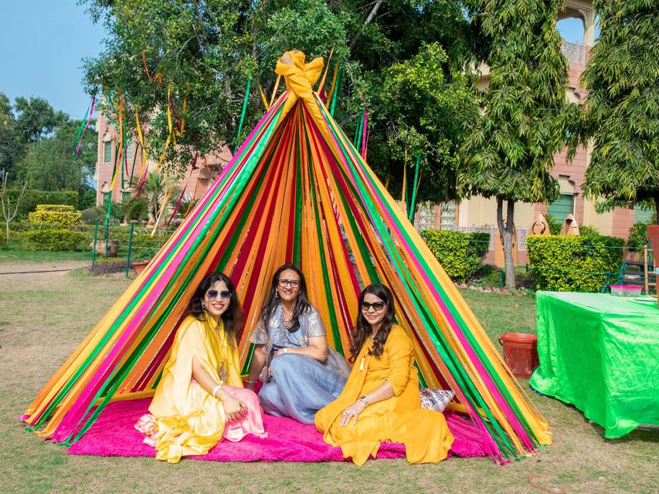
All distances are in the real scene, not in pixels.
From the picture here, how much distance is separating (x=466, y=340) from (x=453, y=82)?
8.39 m

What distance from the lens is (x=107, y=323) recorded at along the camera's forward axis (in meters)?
3.86

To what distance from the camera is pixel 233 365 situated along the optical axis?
4.27m

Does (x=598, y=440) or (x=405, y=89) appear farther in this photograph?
(x=405, y=89)

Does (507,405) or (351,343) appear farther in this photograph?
(351,343)

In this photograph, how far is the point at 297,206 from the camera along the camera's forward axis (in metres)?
5.21

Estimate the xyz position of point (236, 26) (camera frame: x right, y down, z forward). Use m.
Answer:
(-1.49, -3.53, 10.56)

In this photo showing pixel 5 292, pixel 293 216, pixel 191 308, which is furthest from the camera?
pixel 5 292

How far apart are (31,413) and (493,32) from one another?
987 cm

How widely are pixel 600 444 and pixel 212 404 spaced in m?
2.34

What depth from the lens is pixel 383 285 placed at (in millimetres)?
4317

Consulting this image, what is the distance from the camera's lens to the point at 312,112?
4.15 meters

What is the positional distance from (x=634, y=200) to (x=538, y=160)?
5.74ft

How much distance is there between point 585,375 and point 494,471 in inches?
47.1

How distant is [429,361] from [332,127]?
178cm

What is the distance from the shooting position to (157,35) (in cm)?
975

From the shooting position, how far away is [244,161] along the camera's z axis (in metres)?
4.15

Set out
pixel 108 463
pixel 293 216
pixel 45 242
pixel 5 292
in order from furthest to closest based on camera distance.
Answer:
1. pixel 45 242
2. pixel 5 292
3. pixel 293 216
4. pixel 108 463

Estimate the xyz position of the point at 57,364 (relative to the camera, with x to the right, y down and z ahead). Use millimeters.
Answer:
(-2400, 1040, 5784)

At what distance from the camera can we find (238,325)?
4371 millimetres

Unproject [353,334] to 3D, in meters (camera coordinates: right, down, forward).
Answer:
(0.16, 0.57, 4.30)

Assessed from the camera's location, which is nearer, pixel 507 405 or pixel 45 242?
pixel 507 405

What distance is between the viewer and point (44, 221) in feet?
78.0
